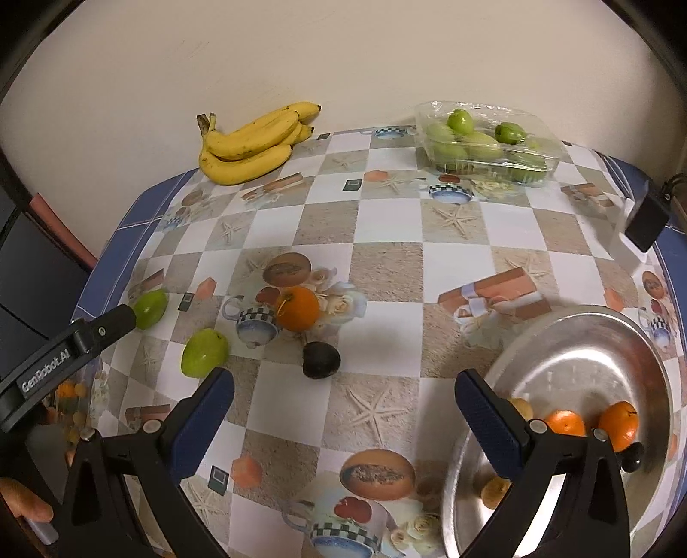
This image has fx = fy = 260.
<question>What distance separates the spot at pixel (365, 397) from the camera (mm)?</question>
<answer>About 185 millimeters</answer>
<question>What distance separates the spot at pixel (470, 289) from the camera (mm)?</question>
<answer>About 204 millimeters</answer>
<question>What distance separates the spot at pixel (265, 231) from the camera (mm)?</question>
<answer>About 295 millimeters</answer>
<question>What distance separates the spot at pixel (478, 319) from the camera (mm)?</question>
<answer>About 191 millimeters</answer>
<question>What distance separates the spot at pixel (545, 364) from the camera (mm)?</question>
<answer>About 153 millimeters</answer>
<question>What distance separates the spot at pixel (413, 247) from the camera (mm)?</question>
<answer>About 237 millimeters</answer>
